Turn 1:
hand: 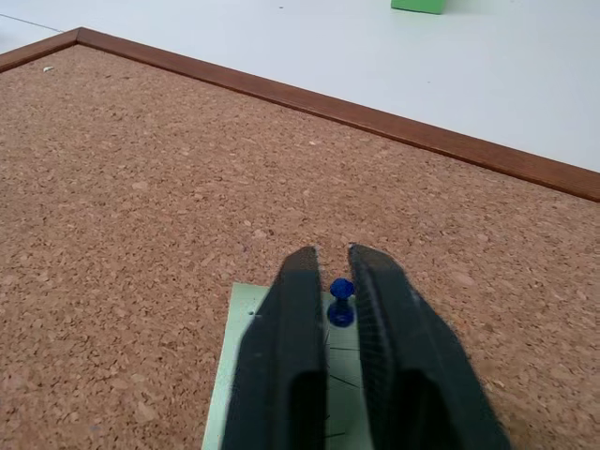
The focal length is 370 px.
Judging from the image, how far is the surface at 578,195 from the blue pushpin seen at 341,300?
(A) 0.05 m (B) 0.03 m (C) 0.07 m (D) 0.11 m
D
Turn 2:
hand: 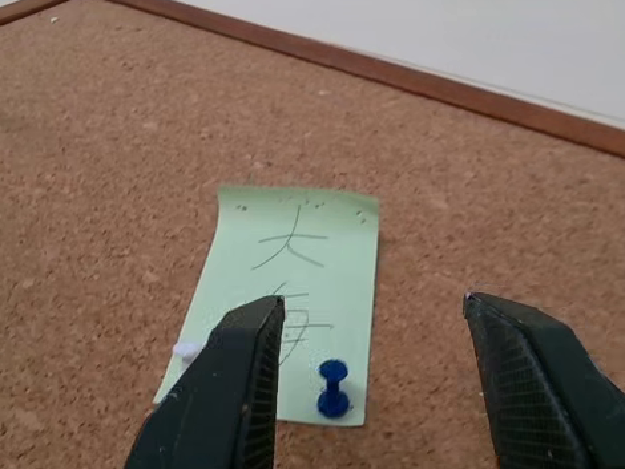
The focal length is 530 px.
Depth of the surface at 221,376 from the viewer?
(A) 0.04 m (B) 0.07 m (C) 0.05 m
B
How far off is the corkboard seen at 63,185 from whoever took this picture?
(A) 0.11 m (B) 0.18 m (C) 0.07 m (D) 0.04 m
B
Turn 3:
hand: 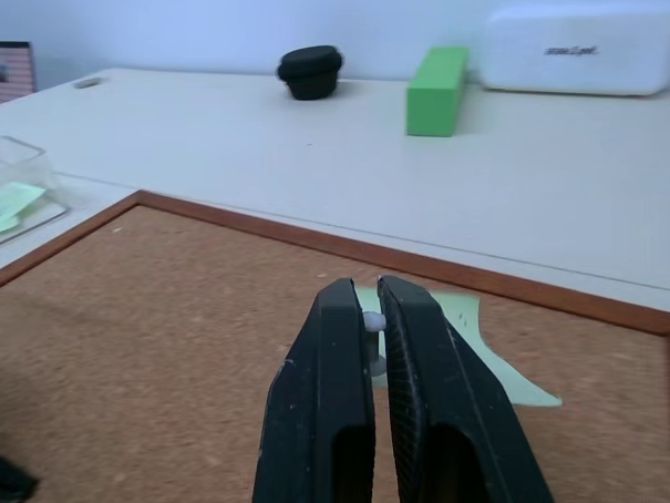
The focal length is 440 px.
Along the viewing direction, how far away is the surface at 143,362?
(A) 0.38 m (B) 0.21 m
B
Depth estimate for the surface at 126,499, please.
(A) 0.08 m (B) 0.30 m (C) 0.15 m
C
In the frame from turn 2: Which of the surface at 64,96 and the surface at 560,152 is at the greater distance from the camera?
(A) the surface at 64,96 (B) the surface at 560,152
A
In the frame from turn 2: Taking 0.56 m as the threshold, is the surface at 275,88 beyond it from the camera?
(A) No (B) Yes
A
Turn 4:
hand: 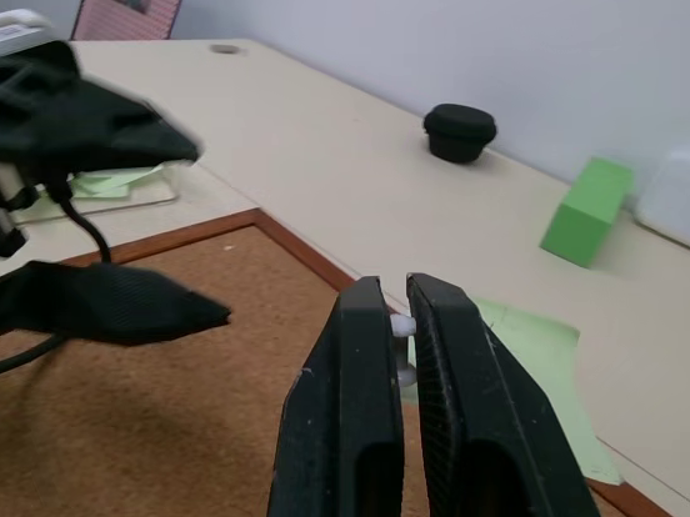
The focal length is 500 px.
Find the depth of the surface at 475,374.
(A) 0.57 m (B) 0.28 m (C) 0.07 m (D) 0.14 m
C
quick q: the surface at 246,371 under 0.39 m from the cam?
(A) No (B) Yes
B
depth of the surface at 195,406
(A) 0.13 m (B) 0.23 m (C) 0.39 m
B
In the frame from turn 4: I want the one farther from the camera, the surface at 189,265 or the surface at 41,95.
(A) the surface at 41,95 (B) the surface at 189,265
B
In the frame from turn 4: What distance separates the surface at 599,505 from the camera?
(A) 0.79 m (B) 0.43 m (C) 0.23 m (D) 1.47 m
C
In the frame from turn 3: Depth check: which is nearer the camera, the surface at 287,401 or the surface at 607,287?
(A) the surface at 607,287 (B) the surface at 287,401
B
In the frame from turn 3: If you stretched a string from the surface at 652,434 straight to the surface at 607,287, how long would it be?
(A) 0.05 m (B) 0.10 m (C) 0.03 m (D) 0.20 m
B
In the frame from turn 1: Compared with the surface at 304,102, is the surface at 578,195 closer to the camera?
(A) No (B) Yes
B
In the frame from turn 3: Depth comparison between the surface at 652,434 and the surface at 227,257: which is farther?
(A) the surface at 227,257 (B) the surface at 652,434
A
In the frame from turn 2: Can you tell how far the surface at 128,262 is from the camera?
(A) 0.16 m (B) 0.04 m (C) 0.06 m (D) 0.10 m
A
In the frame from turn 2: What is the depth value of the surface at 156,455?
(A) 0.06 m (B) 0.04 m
A
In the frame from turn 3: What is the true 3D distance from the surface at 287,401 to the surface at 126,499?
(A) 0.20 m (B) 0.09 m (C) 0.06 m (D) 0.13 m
D
